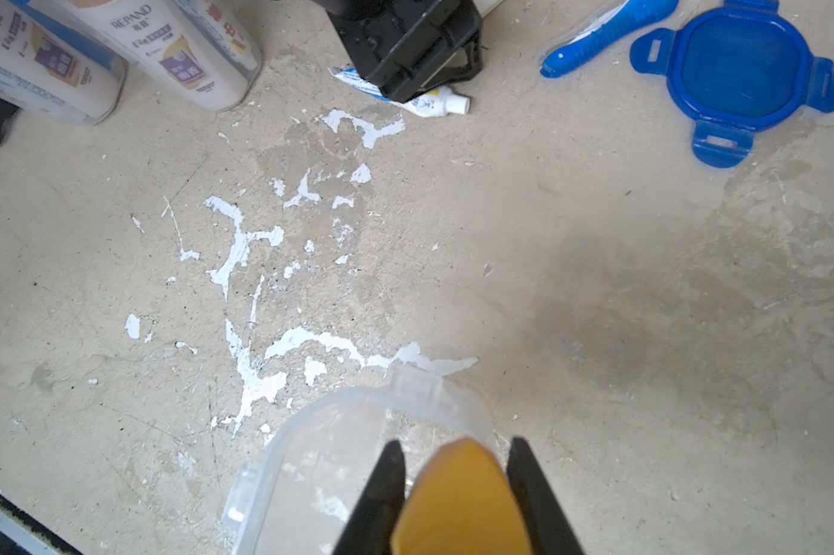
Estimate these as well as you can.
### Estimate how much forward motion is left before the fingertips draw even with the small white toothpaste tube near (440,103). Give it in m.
~0.235 m

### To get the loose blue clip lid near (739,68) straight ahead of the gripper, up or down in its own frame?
up

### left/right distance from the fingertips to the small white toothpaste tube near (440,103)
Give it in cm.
1.0 cm left

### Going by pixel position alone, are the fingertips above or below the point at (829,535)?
above

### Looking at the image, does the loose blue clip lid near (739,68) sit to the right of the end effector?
yep

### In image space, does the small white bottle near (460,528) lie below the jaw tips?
yep

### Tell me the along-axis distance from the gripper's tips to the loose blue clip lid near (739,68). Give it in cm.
~22.1 cm

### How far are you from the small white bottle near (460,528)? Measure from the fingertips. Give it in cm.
~2.7 cm

